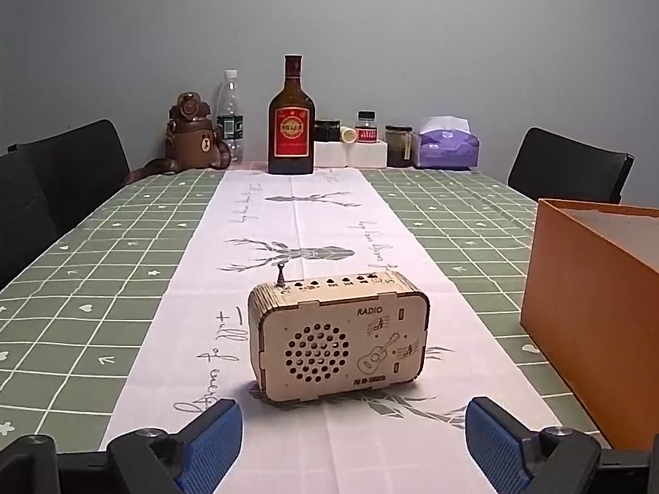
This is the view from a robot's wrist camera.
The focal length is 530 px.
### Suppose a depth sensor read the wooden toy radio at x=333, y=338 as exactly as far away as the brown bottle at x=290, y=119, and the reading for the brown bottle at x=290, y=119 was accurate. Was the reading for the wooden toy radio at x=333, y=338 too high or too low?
too high

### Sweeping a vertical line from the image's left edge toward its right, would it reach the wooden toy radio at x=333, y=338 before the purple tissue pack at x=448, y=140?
yes

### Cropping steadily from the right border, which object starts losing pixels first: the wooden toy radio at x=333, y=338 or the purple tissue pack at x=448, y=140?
the purple tissue pack

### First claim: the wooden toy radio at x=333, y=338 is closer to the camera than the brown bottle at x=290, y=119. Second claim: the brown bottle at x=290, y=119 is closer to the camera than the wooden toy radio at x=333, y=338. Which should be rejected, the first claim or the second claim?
the second claim

